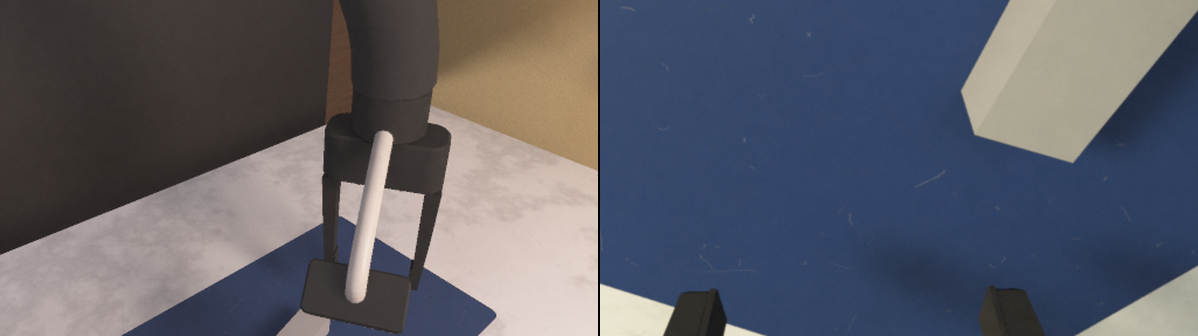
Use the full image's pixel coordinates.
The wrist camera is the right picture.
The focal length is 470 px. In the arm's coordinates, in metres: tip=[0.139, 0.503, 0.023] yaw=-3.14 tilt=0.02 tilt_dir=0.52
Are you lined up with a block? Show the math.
Block: at (1083, 42)
Going straight down, the gripper lands at: (853, 194)
Error right in the image ≈ 0.048 m
Error up in the image ≈ 0.061 m
Image right, in the arm's axes = (cos(yaw), sin(yaw)) = (cos(-3.14), sin(-3.14)) = (-1.000, -0.002)
Image up, in the arm's axes = (-sin(yaw), cos(yaw)) = (0.002, -1.000)
Move = error right × image right + error up × image up = 0.048 × (-1.000, -0.002) + 0.061 × (0.002, -1.000) = (-0.048, -0.061) m
Goal = tip + move = (0.139, 0.503) + (-0.048, -0.061) = (0.091, 0.442) m
Length of the move = √((-0.048)² + (-0.061)²) = 0.078 m
Lined up (within 0.02 m)? 0.078 ≥ 0.02, so no
